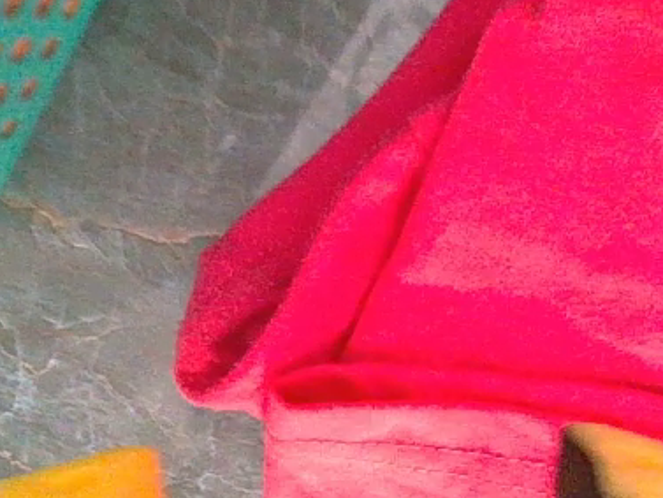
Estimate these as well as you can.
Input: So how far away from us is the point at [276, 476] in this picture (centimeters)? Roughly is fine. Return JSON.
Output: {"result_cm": 16}
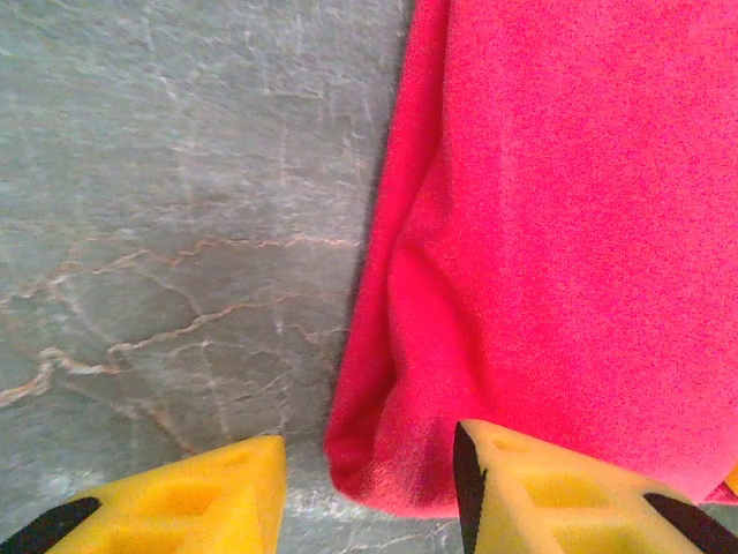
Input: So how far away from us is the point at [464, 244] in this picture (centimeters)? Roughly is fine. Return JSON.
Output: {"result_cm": 11}
